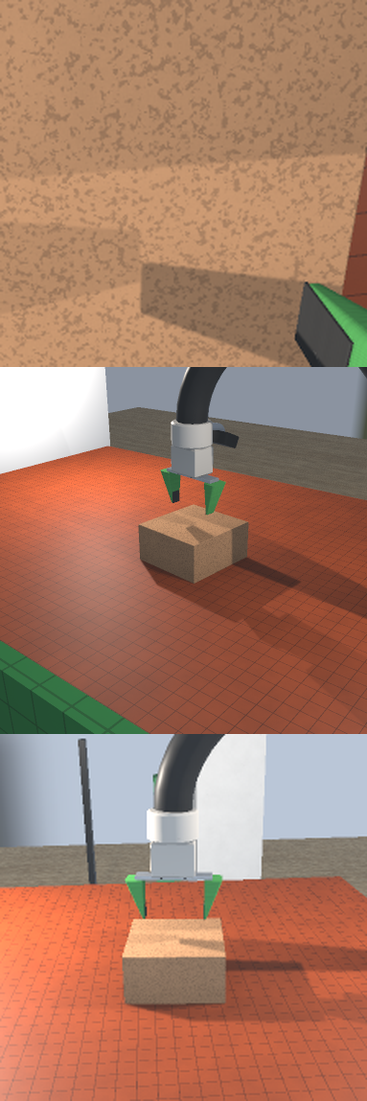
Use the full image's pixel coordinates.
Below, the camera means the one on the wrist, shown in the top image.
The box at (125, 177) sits 144 mm from the camera.
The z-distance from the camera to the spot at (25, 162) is 136 mm.
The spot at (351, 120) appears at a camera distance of 151 mm.
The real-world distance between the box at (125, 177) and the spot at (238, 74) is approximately 43 mm.
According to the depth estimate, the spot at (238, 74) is 139 mm from the camera.
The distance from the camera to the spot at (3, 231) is 143 mm.
